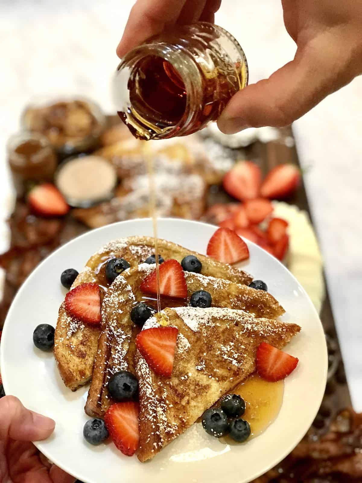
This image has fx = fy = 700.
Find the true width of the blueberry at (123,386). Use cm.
1.6 cm

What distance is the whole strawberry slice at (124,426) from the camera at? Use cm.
36.3 cm

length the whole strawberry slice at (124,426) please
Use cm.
2.8 cm

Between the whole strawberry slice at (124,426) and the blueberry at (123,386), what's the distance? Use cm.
2.1 cm

